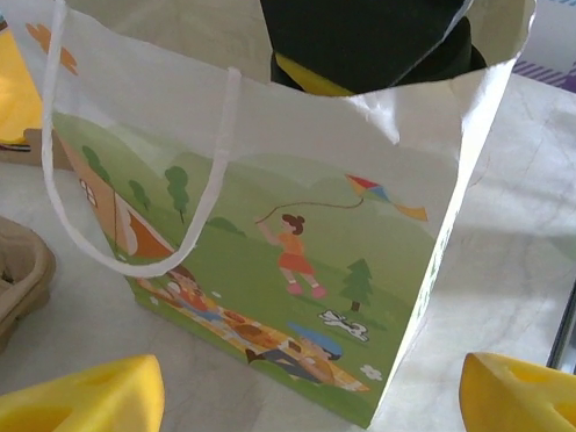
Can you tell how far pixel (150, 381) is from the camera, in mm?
It's about 89 mm away.
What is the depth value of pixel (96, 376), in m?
Its depth is about 0.082 m.
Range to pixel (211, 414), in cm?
Roughly 32.5 cm.
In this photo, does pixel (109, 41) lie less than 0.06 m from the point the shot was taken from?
no
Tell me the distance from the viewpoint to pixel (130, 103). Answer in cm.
17.0 cm.
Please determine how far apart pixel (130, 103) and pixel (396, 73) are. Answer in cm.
About 10.0 cm.
